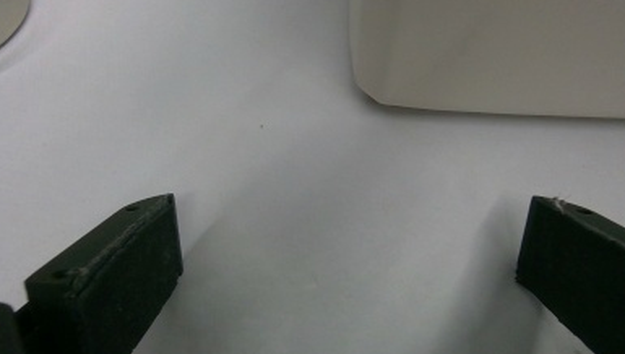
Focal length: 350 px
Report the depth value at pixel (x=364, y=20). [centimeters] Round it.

10

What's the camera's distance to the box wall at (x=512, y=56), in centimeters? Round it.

10

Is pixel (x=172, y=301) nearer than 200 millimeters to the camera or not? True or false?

true

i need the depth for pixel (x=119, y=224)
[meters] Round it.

0.07

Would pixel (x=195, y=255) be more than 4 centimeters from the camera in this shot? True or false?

true

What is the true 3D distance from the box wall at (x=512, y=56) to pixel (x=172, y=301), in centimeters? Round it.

12

